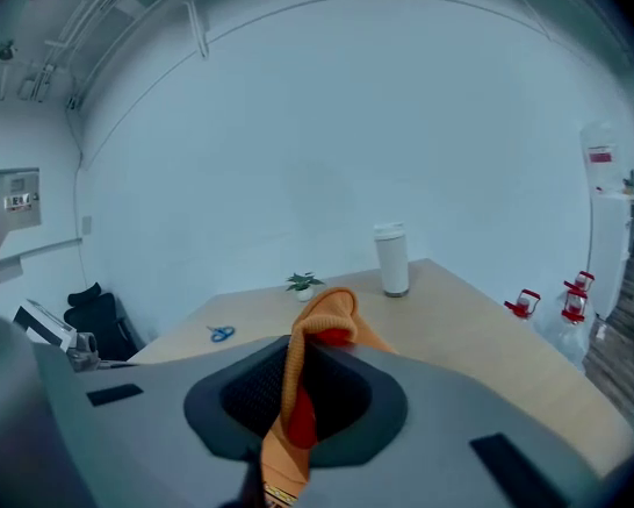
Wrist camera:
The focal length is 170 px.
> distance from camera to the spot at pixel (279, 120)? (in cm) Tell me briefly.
The camera is separated from the spot at pixel (279, 120) by 57.8 cm.
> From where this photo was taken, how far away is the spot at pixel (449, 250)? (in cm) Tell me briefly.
The depth of the spot at pixel (449, 250) is 63.3 cm.
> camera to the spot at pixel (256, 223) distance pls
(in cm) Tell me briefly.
The distance from the camera to the spot at pixel (256, 223) is 69.3 cm.
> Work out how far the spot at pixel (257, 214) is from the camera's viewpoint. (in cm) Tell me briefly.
The distance from the camera to the spot at pixel (257, 214) is 68.3 cm.
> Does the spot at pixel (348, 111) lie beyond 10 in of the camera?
yes
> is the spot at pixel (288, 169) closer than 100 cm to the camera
yes
